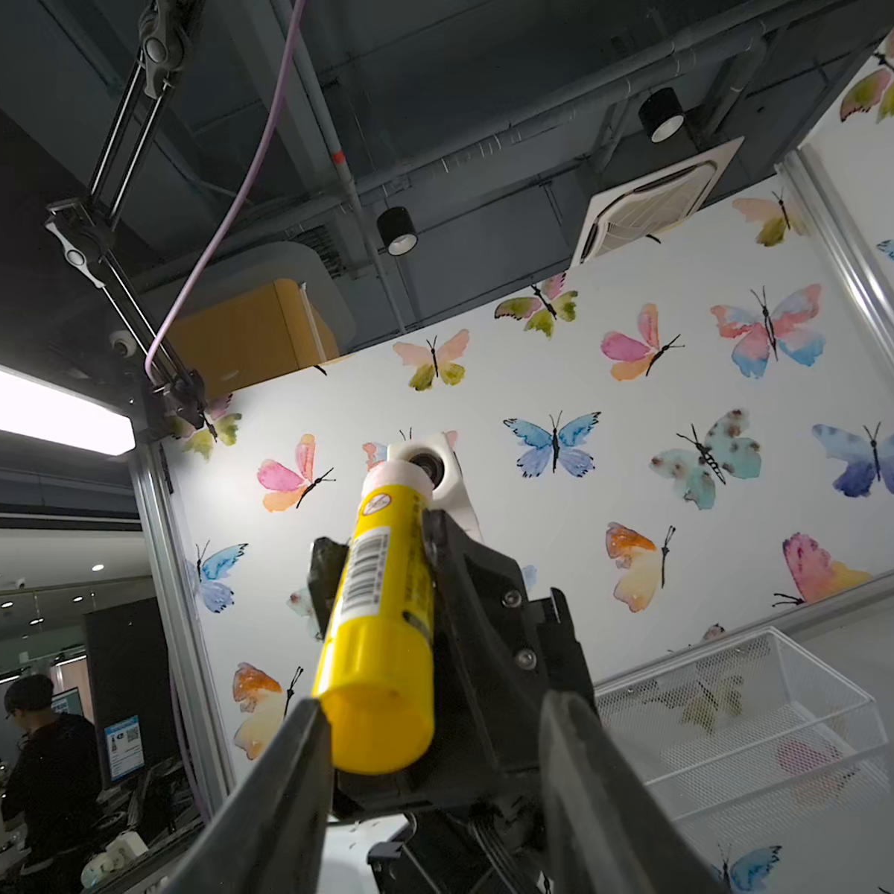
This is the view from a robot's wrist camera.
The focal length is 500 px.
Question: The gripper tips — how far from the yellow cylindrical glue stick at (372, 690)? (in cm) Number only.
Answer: 1.3

